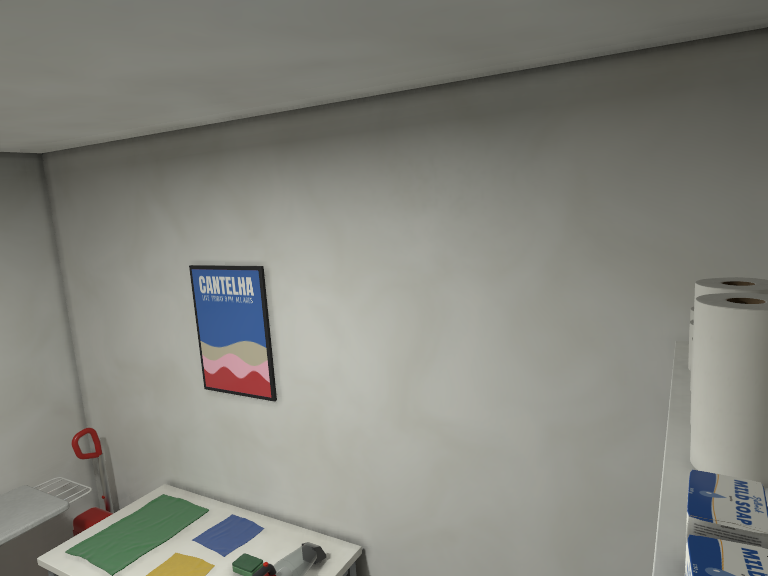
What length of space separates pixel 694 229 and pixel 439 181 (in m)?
0.681

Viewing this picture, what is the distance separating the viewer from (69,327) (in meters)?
2.709

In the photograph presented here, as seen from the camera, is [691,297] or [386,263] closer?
[691,297]

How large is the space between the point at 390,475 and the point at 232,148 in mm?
1313

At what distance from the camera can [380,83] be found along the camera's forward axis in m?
1.477

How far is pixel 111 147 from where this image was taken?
2.304 meters

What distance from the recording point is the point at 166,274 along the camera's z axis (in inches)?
89.50

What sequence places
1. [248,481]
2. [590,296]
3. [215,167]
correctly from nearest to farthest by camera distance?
[590,296] → [215,167] → [248,481]

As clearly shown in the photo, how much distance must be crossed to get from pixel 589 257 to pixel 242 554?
5.149 feet

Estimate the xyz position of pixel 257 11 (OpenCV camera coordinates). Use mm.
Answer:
(-206, -450, 868)

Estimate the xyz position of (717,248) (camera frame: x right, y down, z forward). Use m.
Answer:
(0.796, -0.094, 1.272)

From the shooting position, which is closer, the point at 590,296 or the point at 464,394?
the point at 590,296

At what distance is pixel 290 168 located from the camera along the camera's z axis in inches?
72.90

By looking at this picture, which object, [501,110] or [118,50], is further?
[501,110]

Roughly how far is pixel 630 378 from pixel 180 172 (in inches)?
69.72

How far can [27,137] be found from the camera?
2.046 meters

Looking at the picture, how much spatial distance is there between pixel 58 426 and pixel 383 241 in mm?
2072

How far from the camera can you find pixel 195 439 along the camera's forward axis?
7.789 feet

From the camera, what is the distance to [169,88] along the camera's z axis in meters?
1.376

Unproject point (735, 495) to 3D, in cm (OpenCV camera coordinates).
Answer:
(32.1, 19.0, 48.7)

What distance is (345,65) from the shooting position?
1.254 metres

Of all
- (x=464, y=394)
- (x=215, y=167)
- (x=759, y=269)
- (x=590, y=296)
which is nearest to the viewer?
(x=759, y=269)

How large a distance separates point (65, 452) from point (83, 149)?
1.516m
